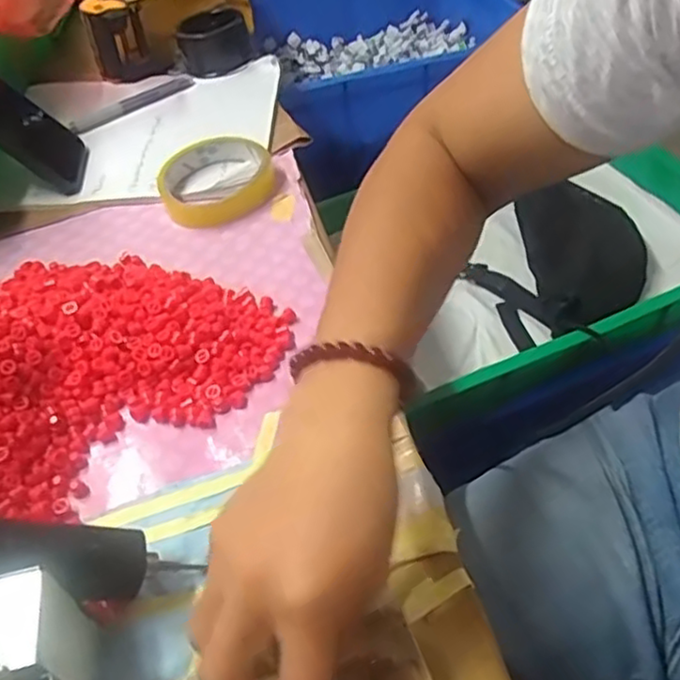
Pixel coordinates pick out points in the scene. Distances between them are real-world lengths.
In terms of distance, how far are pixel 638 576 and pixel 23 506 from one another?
14.05 inches

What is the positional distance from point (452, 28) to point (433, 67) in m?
0.375

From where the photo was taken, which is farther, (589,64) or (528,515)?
(528,515)

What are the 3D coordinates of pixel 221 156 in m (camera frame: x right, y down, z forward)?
(-0.103, -0.160, 0.599)

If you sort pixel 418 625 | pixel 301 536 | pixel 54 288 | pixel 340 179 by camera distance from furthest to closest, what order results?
pixel 340 179 > pixel 54 288 > pixel 418 625 > pixel 301 536

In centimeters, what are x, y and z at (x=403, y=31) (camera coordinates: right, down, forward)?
(13.3, -64.6, 144.1)

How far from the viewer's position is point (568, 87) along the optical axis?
0.295m

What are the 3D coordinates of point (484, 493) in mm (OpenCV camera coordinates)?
(93, 99, 443)

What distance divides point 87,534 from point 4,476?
0.103m

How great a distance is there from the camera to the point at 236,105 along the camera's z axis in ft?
2.211

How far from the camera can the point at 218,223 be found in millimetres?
553

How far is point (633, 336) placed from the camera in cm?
78.0

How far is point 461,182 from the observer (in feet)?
1.175

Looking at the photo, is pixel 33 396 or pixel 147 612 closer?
pixel 147 612

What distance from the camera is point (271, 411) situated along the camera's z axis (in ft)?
1.371

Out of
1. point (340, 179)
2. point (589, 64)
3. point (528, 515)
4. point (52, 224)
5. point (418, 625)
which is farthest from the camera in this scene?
point (340, 179)

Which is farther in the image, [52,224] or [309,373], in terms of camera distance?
[52,224]

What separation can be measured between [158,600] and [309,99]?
83.2 cm

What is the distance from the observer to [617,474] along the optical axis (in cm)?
43.2

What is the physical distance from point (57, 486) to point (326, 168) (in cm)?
74.1

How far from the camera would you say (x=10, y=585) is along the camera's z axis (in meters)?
0.284

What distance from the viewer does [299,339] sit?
0.465m

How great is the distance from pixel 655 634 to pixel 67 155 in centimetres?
59.8
